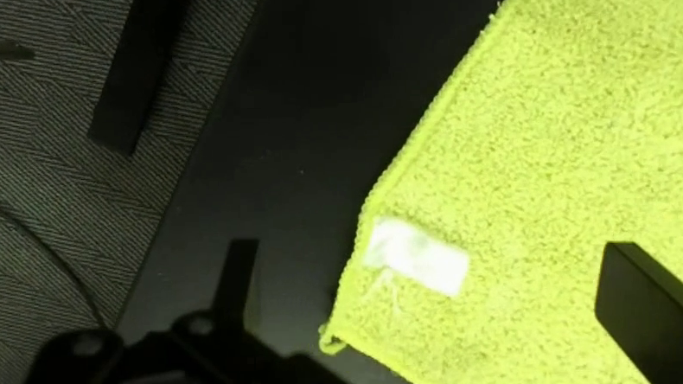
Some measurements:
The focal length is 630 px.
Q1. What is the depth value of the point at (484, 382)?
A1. Looks like 9.8 inches.

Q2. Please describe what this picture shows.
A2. The picture shows a bright yellow-green cloth with a white tag lying on a black surface, with a grey patterned area to the left and dark gripper parts at the edges.

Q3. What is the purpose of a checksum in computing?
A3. A checksum is used to detect errors in data that has been stored or transmitted.

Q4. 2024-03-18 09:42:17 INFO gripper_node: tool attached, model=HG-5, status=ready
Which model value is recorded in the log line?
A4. The model is HG-5.

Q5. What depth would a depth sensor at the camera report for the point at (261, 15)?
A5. I'd say 8.7 inches.

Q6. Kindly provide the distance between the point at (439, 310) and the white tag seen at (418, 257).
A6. 0.9 inches or so.

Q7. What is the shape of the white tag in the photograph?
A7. The white tag is roughly rectangular.

